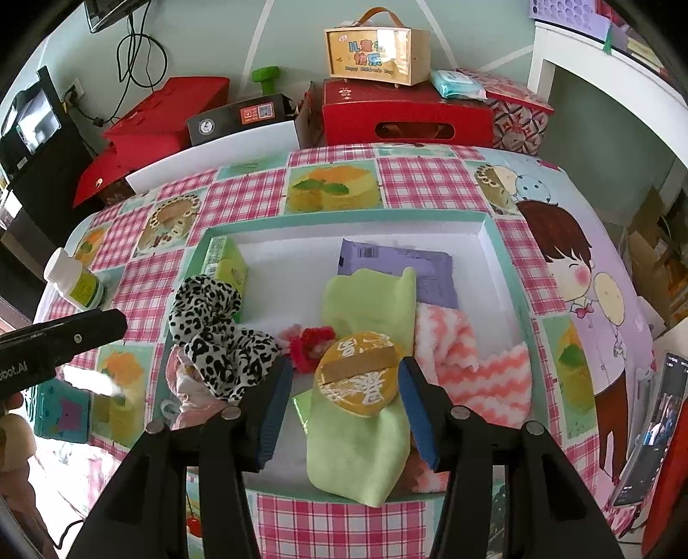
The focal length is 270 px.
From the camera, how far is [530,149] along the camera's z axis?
0.438m

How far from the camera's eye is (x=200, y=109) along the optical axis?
36.7cm

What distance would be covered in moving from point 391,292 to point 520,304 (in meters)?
0.106

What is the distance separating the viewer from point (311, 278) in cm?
23.0

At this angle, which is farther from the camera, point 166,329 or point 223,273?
point 166,329

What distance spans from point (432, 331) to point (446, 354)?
21 mm

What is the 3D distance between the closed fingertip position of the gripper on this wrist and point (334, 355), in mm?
20

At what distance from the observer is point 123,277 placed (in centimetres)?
27.3

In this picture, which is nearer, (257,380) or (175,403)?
(257,380)

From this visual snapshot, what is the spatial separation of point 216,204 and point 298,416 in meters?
0.290

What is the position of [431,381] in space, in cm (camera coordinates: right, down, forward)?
(4.9, 4.8, 13.5)

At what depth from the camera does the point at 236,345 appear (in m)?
0.161

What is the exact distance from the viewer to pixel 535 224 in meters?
0.240

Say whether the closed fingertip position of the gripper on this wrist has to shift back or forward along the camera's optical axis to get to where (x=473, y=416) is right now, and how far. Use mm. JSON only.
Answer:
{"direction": "back", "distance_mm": 58}

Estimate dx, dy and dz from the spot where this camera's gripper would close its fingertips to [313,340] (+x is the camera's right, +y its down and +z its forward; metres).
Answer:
(-0.020, -0.008, 0.038)

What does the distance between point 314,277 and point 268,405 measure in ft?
0.513

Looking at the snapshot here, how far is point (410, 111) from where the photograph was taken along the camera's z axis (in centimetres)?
36.5

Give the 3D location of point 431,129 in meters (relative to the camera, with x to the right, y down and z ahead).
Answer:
(0.160, -0.297, 0.385)

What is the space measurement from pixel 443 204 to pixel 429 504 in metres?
0.283

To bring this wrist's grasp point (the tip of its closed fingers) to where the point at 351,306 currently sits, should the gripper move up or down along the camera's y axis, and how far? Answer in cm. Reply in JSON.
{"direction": "up", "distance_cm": 2.8}

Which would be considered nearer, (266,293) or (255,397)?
(255,397)

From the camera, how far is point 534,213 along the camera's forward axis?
9.73 inches

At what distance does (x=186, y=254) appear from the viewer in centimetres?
26.9

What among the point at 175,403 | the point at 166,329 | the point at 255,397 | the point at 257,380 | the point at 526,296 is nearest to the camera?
the point at 255,397

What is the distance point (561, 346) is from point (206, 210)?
42.8 centimetres

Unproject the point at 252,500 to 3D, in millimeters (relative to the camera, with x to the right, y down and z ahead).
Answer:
(-67, 151, 143)

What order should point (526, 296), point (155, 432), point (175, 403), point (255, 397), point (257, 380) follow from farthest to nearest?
1. point (526, 296)
2. point (175, 403)
3. point (257, 380)
4. point (255, 397)
5. point (155, 432)
